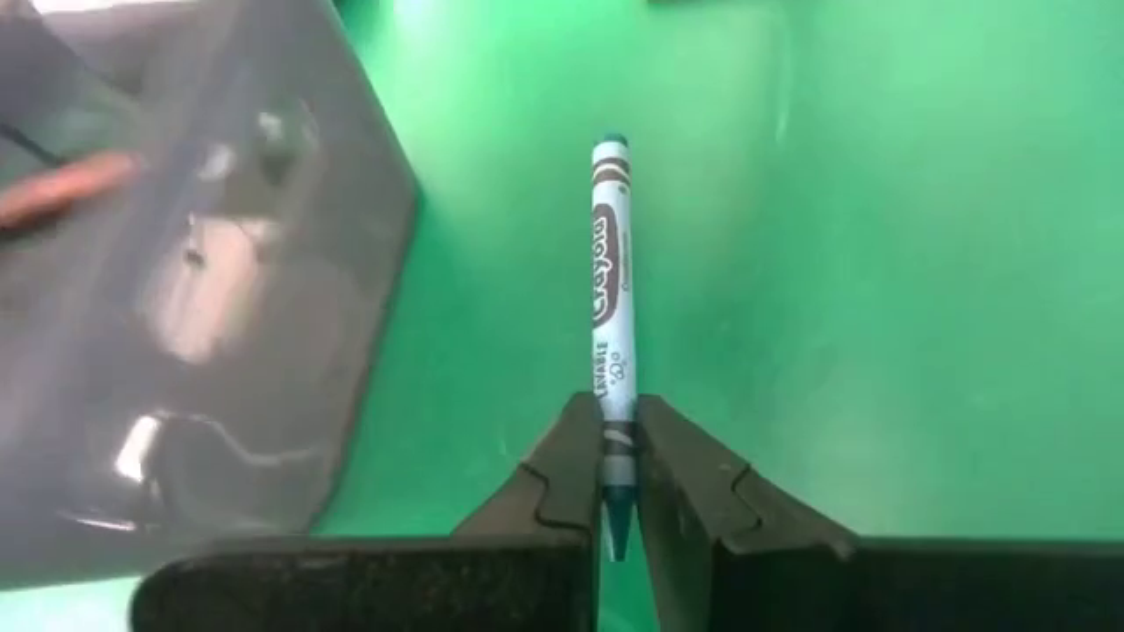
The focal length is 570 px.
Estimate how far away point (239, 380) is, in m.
0.10
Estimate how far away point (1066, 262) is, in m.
0.13
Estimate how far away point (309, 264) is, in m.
0.12
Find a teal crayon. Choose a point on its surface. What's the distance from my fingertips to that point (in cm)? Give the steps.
Where the fingertips would meet: pixel (619, 420), depth ≈ 11.0 cm
Teal crayon: pixel (610, 283), depth ≈ 10.9 cm
Forward = object depth − fingertip depth = 10.9 − 11.0 = -0.1 cm
Right of the fingertips ≈ -0.2 cm
Down from the fingertips ≈ -2.6 cm
Distance = √(forward² + right² + down²) = √((-0.1)² + (-0.2)² + (-2.6)²) = 2.6 cm
